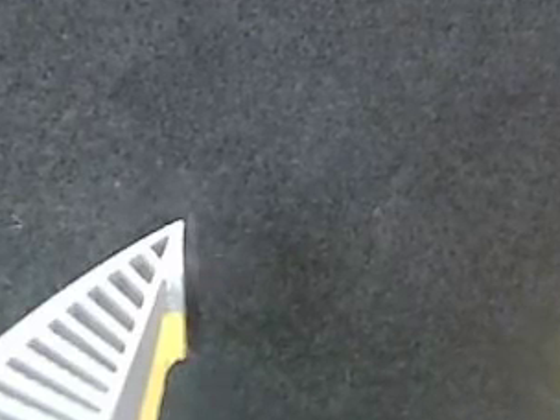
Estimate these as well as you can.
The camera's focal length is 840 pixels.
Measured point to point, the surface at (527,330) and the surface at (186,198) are 7.3 centimeters apart.
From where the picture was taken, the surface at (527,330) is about 17.3 centimeters away.
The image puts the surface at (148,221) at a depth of 16.1 centimeters.
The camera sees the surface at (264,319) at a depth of 16.3 centimeters.
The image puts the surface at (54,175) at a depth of 15.9 centimeters.
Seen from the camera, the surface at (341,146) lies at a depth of 17.0 centimeters.
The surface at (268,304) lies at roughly 16.4 centimeters from the camera.
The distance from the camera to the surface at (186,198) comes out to 16.3 centimeters.
